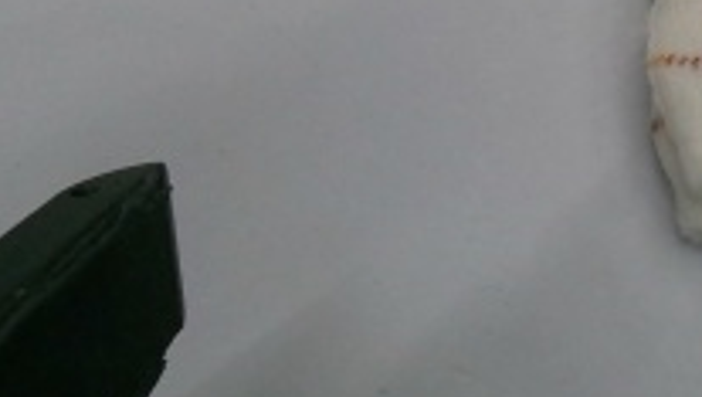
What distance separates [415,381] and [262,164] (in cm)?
5.3

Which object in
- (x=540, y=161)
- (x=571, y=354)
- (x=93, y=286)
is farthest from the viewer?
(x=540, y=161)

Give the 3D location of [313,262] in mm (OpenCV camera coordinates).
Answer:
(-6, 12, 139)

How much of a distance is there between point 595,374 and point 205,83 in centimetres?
9.9

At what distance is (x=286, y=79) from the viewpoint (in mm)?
162

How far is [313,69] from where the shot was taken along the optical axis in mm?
164

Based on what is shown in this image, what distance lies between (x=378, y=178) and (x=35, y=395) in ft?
0.293

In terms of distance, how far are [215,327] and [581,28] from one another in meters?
0.106

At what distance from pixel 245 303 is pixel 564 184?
0.216 ft

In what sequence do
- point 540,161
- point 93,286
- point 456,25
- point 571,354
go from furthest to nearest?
point 456,25, point 540,161, point 571,354, point 93,286

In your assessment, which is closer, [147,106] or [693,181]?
[693,181]

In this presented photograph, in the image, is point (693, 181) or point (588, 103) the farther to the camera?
point (588, 103)

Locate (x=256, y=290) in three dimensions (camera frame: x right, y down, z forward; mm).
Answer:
(-16, 16, 136)

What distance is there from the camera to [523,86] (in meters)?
0.159

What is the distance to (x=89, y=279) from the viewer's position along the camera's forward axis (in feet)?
0.243

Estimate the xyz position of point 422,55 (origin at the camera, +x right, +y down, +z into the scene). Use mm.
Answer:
(16, -32, 165)

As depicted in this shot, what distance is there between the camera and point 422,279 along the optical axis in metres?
0.136

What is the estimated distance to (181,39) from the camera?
0.169 meters

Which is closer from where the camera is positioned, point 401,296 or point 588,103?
point 401,296

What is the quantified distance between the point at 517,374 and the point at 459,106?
59 millimetres

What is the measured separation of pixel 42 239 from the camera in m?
0.075

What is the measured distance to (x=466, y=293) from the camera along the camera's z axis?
134 mm

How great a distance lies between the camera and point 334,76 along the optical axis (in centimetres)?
16.3
